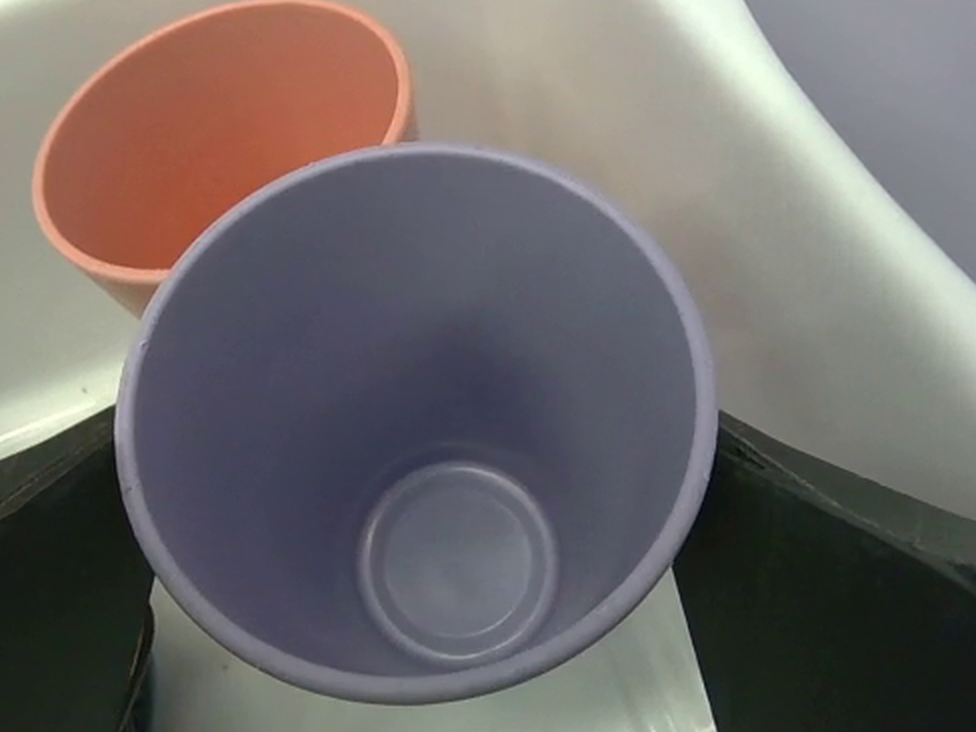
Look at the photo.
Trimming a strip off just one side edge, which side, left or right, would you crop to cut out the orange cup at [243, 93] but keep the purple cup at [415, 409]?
left
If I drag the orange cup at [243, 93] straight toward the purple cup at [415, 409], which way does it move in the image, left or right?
right
